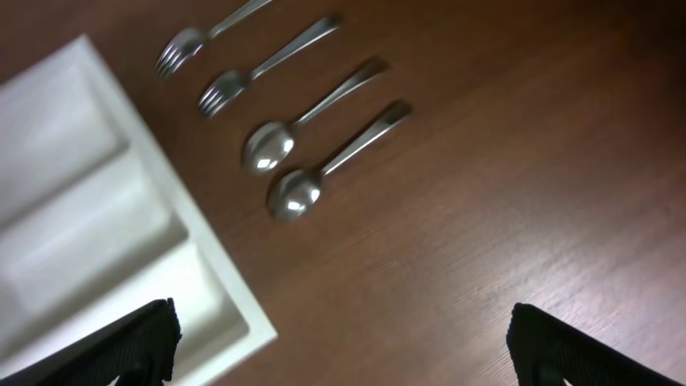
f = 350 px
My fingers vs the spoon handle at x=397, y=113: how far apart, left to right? 6.0 cm to the right
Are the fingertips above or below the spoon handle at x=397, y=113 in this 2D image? below
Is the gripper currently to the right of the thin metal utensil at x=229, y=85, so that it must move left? yes
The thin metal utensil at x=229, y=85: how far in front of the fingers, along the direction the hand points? approx. 31.9 cm
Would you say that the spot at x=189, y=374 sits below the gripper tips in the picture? yes
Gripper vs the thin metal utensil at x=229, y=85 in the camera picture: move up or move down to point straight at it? up
